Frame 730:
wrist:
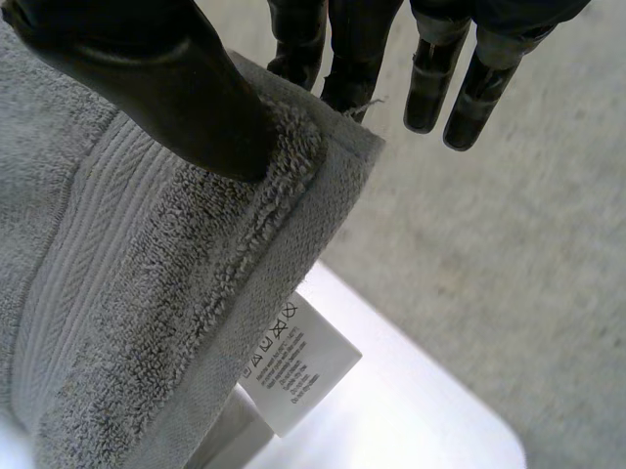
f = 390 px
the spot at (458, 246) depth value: 64.7 centimeters
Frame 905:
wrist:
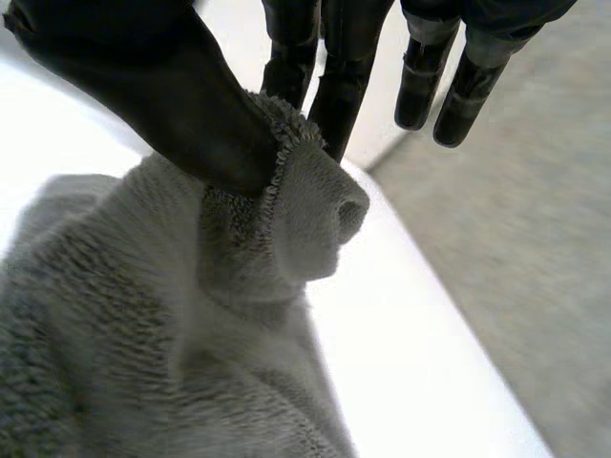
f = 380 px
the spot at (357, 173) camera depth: 82.1 centimeters
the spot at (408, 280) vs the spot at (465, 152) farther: The spot at (465, 152)
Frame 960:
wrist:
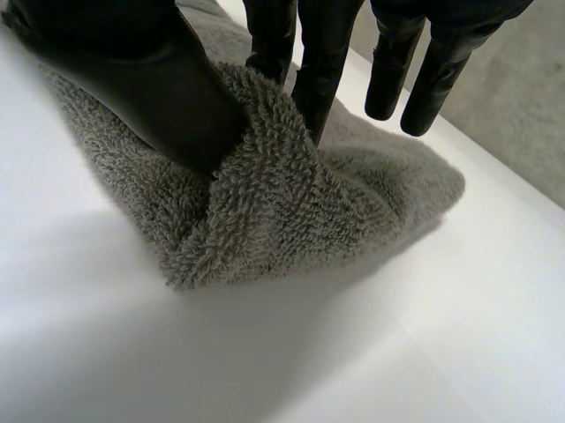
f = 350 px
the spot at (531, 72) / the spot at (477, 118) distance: 9.9 centimeters
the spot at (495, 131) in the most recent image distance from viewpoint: 59.2 centimeters
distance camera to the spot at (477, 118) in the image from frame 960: 61.1 centimeters
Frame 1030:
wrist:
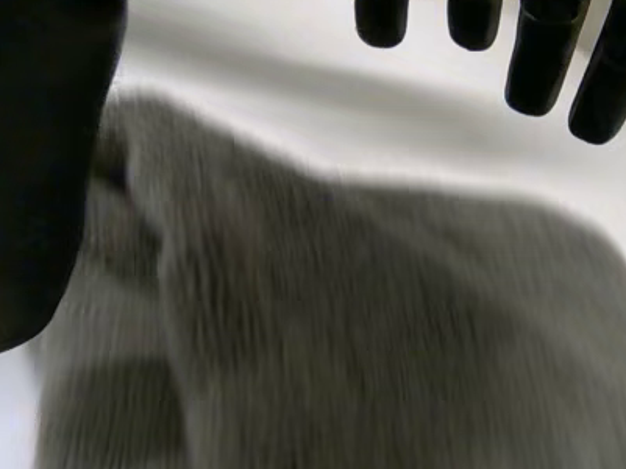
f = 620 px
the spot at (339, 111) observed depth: 55.9 centimeters
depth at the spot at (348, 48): 63.7 centimeters
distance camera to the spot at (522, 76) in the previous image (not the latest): 55.7 centimeters
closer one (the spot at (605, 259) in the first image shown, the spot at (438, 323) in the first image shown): The spot at (605, 259) in the first image shown
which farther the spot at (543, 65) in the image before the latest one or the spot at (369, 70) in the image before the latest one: The spot at (369, 70) in the image before the latest one
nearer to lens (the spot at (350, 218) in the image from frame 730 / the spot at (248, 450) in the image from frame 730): The spot at (248, 450) in the image from frame 730
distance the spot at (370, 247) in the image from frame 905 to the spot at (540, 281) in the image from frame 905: 26.8 centimeters
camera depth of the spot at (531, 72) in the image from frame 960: 54.7 centimeters
